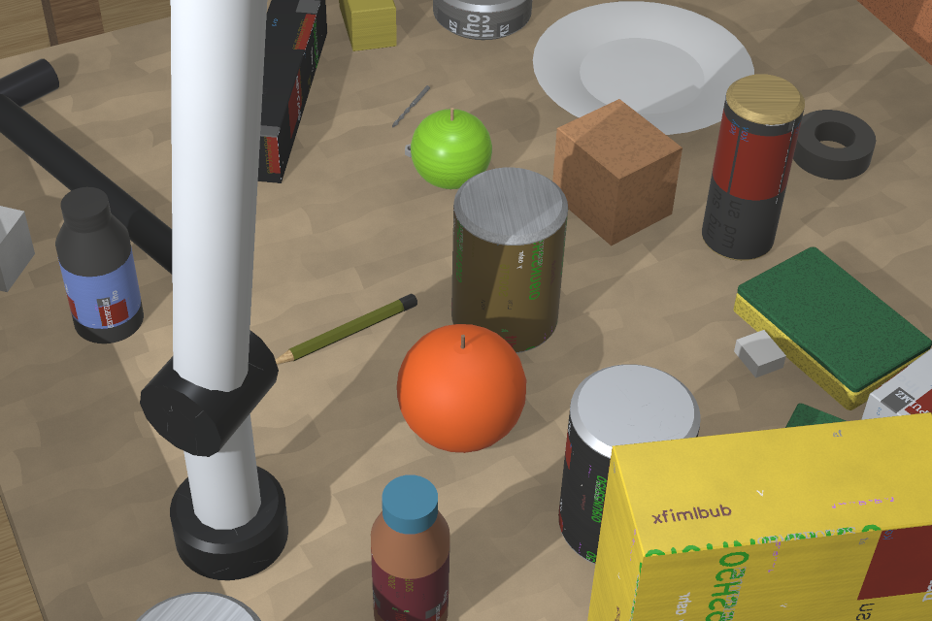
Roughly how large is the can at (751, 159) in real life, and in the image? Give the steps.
Actual span ≈ 13.8 cm
Endpoints: (730, 258), (770, 75)
Span in the image = √((770 - 730)² + (258 - 75)²) = 187 px
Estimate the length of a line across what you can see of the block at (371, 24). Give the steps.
Actual span ≈ 4.1 cm
Endpoints: (345, 25), (395, 24)
Span in the image = √((395 - 345)² + (25 - 24)²) = 50 px
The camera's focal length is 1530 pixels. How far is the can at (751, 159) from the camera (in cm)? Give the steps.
Depth = focal length × actual span / span in the image = 1530 × 13.8 / 187 = 112.9 cm
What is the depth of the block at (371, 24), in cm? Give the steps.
Depth = focal length × actual span / span in the image = 1530 × 4.1 / 50 = 125.5 cm
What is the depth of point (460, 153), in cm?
111.9
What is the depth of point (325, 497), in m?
0.954
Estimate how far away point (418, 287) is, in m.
1.084
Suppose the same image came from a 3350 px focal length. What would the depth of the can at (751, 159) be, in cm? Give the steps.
Depth = focal length × actual span / span in the image = 3350 × 13.8 / 187 = 247.2 cm
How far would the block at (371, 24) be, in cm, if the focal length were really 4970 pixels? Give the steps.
Depth = focal length × actual span / span in the image = 4970 × 4.1 / 50 = 407.5 cm
